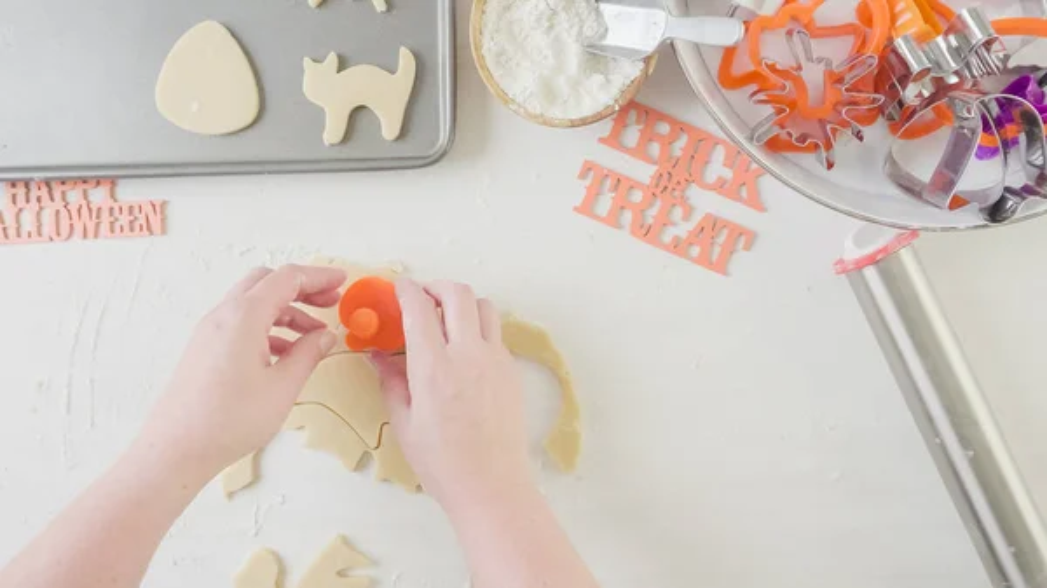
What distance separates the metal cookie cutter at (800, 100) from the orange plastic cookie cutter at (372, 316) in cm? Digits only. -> 35.0
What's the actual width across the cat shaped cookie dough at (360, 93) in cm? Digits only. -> 8.1
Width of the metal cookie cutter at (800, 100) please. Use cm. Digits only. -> 10.2
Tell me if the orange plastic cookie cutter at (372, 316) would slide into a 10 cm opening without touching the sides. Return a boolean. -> True
